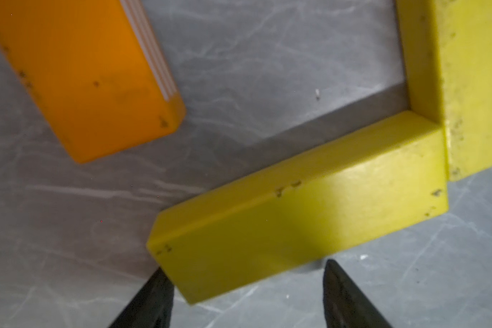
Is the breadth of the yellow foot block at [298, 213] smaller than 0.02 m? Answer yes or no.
no
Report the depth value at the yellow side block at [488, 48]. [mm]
Somewhere near 57 mm.
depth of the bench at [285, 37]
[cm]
It's 6.7 cm away.
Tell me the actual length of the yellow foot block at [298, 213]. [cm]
I make the yellow foot block at [298, 213] about 9.0 cm.
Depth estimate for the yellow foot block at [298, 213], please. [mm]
The camera is 72 mm from the yellow foot block at [298, 213].
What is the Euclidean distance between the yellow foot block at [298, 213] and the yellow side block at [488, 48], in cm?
That's roughly 6.1 cm.
